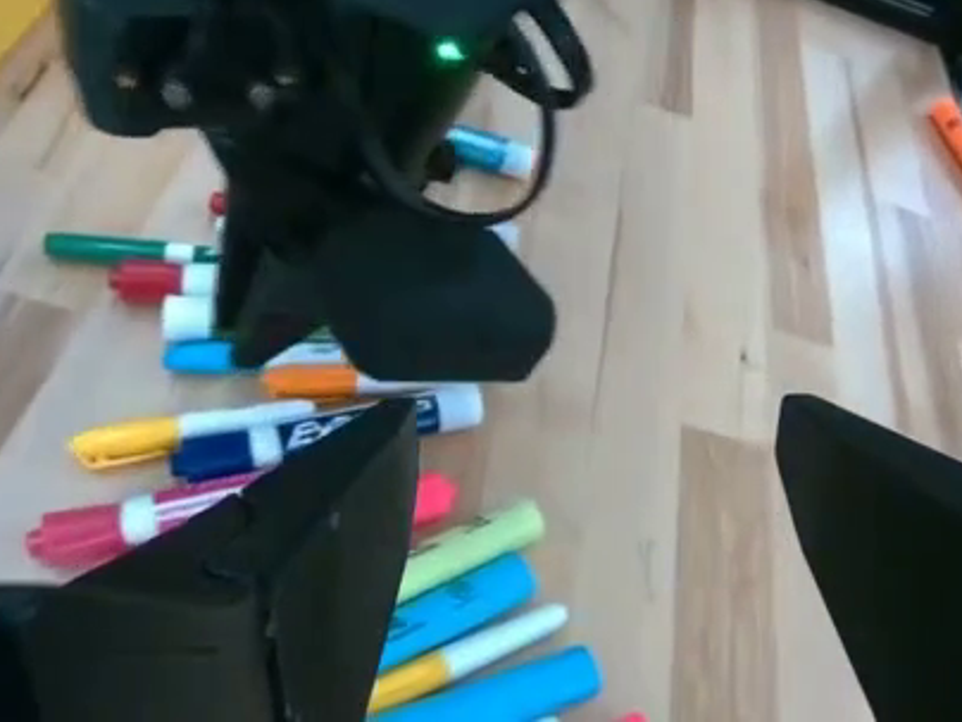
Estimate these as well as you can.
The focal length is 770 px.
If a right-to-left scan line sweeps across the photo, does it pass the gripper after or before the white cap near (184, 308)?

before

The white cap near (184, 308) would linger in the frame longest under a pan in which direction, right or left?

left

